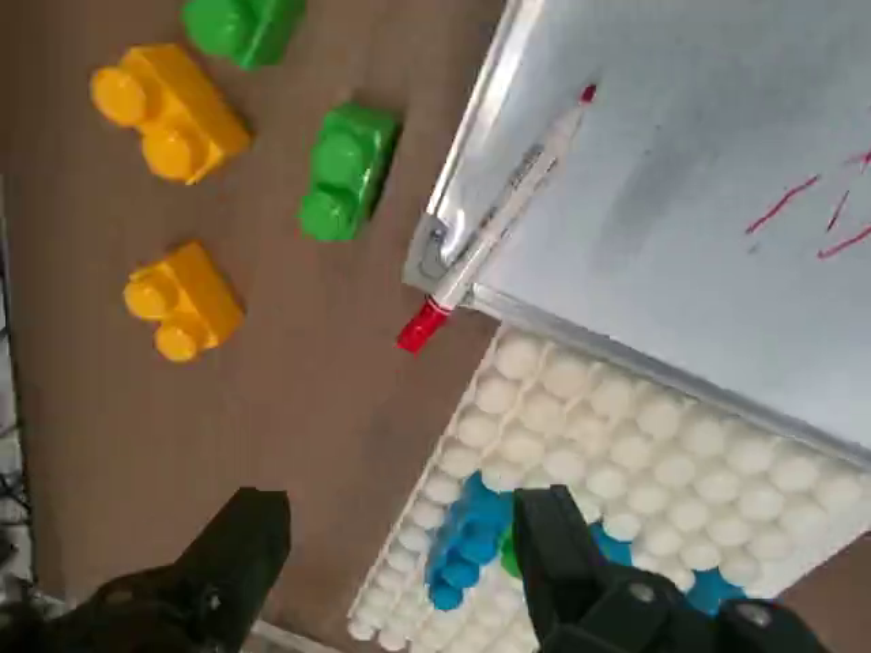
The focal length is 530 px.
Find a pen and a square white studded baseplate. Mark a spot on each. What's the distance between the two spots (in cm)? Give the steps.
Pen: at (542, 157), depth ≈ 26.2 cm
Square white studded baseplate: at (705, 490), depth ≈ 34.0 cm
Gap in the image plane ≈ 22.6 cm
Depth gap = 34.0 - 26.2 = 7.8 cm
Straight-line distance = √(gap in the image plane² + depth gap²) = √(22.6² + 7.8²) = 23.9 cm
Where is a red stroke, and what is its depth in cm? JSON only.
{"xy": [803, 187], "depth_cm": 25.1}
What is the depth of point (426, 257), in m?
0.29
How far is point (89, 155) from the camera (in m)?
0.33
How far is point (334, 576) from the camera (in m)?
0.52
